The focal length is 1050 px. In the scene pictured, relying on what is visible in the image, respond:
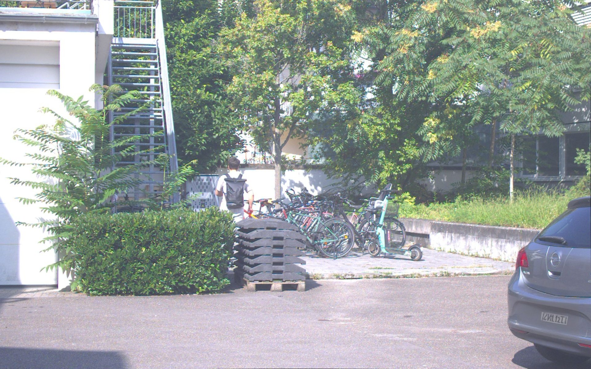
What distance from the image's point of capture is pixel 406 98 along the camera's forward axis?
2278 cm

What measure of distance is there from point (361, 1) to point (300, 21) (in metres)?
2.35

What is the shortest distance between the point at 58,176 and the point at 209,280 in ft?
8.51

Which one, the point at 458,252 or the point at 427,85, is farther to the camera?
the point at 427,85

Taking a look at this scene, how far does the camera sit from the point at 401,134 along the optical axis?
23.5m

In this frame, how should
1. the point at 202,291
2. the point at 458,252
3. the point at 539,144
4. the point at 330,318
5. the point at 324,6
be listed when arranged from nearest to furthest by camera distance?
1. the point at 330,318
2. the point at 202,291
3. the point at 458,252
4. the point at 324,6
5. the point at 539,144

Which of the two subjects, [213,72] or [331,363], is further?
[213,72]

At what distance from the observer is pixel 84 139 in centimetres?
1545

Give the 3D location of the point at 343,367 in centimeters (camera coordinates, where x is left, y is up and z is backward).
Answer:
(-41, -152, -865)

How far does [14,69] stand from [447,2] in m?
9.76

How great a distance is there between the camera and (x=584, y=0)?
919 inches

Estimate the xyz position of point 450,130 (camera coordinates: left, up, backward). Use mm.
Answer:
(-3377, 1081, -22716)

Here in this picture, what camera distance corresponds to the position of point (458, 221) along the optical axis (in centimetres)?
2075

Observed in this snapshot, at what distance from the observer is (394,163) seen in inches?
954

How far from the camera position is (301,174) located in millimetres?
27669

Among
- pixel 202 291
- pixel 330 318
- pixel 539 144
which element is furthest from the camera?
pixel 539 144

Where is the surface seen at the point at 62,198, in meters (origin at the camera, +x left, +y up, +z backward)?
(3.34, -0.25, -15.20)

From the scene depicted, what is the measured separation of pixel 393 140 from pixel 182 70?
20.2 feet

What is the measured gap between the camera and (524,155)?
25514 millimetres

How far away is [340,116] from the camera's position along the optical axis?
25869 millimetres

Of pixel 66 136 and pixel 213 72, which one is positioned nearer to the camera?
pixel 66 136

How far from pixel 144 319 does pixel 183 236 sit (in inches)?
93.6

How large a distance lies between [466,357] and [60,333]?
12.8ft
